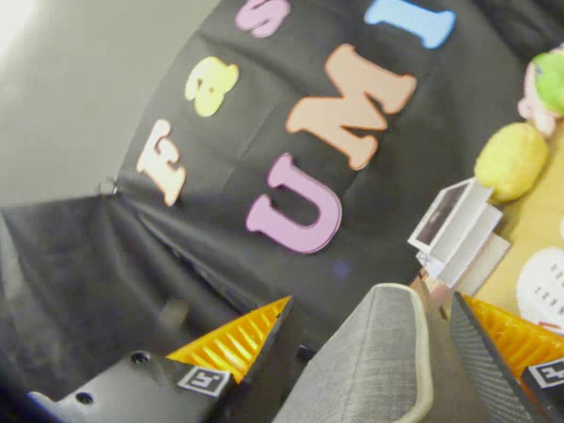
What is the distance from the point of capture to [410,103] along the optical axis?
83.7 cm

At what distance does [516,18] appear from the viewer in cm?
57.1

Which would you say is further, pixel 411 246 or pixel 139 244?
pixel 139 244

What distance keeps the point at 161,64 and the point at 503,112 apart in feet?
5.186

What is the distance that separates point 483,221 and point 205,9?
67.75 inches

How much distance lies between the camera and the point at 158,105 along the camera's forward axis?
1.248m

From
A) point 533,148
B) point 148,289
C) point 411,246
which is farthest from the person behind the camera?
point 148,289

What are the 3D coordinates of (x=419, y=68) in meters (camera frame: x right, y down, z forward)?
(0.408, -0.520, 0.799)

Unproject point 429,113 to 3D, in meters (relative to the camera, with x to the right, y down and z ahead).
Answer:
(0.437, -0.345, 0.817)

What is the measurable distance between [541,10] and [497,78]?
1.157 feet

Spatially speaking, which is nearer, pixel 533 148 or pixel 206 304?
pixel 533 148

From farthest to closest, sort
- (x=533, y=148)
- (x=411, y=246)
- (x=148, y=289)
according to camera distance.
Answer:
(x=148, y=289)
(x=411, y=246)
(x=533, y=148)

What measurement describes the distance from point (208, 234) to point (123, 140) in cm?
81.3

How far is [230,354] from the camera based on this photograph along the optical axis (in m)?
0.102

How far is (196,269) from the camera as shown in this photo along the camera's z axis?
1.210 meters

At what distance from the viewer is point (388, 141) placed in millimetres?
894

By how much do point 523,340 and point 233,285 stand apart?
1124 mm

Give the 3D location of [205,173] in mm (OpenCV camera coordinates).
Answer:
(-304, -159, 1174)

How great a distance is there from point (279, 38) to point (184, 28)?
75.0 centimetres

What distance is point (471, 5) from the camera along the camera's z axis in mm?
627

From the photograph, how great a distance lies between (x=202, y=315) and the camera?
1.071 meters

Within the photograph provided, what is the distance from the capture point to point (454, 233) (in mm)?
440

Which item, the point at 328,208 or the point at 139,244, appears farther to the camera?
the point at 139,244
